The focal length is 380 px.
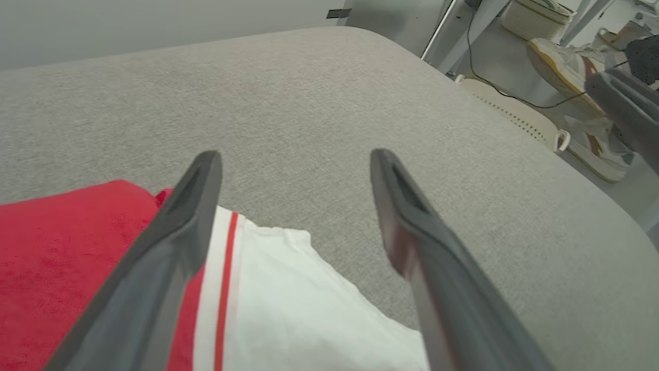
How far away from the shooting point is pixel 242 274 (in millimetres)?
179

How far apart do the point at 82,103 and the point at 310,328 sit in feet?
0.770

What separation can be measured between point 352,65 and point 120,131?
29.5 cm

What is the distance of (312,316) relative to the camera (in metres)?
0.187

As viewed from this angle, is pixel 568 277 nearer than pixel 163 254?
No

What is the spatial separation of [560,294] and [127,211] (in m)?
0.318

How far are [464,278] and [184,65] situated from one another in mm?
356

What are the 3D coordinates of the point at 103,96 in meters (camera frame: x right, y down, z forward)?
(-0.182, -0.071, 0.280)

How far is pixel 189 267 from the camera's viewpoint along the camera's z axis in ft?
0.264

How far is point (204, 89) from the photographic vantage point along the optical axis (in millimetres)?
328

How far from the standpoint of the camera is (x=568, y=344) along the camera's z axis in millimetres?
294

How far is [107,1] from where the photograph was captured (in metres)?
0.452

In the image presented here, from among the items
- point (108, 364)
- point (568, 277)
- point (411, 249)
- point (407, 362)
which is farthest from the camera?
point (568, 277)

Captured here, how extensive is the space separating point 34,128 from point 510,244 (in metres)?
0.374

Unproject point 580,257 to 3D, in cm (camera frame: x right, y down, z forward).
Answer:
(21.7, 6.1, 36.5)

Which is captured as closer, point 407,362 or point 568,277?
point 407,362

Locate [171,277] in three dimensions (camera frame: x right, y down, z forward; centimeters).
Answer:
(-3.0, 1.8, 7.2)

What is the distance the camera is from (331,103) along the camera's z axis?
0.379 m

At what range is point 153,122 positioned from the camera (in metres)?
0.275

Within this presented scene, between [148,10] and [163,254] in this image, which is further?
[148,10]

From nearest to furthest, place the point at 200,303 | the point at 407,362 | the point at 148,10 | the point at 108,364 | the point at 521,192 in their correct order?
1. the point at 108,364
2. the point at 200,303
3. the point at 407,362
4. the point at 521,192
5. the point at 148,10

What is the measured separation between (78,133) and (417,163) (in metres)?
0.281

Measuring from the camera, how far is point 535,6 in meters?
2.086
